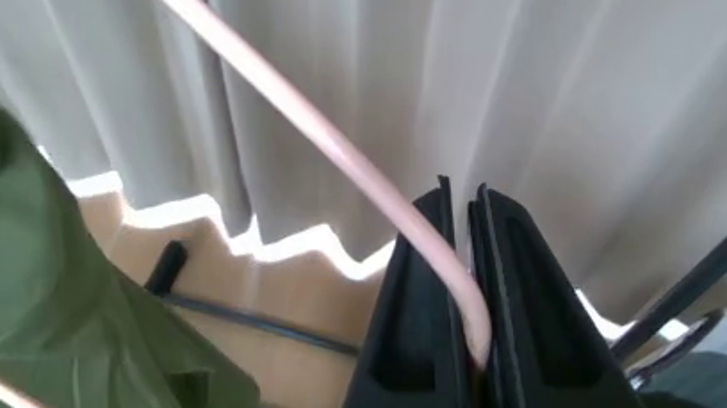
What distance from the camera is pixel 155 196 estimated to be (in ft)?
3.650

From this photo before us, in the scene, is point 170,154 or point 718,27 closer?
point 718,27

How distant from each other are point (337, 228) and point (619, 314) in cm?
55.5

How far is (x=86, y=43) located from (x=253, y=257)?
47.2 centimetres

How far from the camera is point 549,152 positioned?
2.816 feet

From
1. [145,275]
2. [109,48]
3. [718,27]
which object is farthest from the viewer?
[145,275]

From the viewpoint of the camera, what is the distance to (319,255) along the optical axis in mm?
1129

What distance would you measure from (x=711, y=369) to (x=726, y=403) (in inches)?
3.13

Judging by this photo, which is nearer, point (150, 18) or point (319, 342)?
point (150, 18)

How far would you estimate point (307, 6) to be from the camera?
71.2 cm

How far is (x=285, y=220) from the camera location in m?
1.112

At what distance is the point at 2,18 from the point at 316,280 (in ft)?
2.016

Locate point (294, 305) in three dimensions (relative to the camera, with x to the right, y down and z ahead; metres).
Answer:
(-0.122, 0.187, 1.075)

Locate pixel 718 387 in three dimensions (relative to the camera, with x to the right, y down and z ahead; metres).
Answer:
(0.560, 0.289, 0.850)

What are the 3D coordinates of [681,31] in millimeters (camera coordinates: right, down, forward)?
(366, -199, 642)

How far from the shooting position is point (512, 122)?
812 millimetres

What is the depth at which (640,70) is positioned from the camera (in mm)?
698

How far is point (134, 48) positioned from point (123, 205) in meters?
0.405

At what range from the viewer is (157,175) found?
1.060m

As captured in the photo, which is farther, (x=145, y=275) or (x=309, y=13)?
(x=145, y=275)

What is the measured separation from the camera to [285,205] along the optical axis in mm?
1090

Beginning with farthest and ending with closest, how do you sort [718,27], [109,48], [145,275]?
1. [145,275]
2. [109,48]
3. [718,27]

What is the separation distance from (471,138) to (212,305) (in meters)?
0.544
